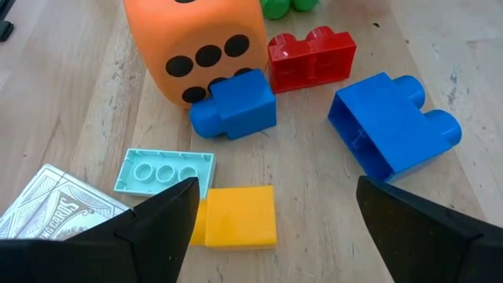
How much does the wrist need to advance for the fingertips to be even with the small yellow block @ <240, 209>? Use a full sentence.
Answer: The fingertips would draw level with the small yellow block @ <240, 209> after a forward move of 2.1 centimeters.
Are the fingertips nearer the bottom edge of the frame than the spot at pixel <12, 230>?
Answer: No.
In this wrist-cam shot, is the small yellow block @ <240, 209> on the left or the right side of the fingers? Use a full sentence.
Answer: Relative to the end effector, the small yellow block @ <240, 209> falls on the left.
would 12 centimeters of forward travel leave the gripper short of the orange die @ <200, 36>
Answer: no
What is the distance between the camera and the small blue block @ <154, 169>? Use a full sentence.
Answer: From the viewpoint of this photo, the small blue block @ <154, 169> is 17.5 centimeters away.
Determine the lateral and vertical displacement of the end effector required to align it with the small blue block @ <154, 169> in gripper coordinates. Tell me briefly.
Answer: You'd move 7.9 centimeters to the left and 2.3 centimeters down.
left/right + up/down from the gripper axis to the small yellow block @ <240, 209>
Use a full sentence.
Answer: The gripper should go 1.7 centimeters to the left and 2.7 centimeters down.
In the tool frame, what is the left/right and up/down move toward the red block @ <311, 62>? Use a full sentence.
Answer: Aligning the claw with the red block @ <311, 62> in the tool frame takes 3.3 centimeters to the right and 4.5 centimeters up.
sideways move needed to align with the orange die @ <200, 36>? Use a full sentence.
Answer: Laterally, the orange die @ <200, 36> lies away from the gripper tips by 4.1 centimeters to the left.
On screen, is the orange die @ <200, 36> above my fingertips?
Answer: Yes.
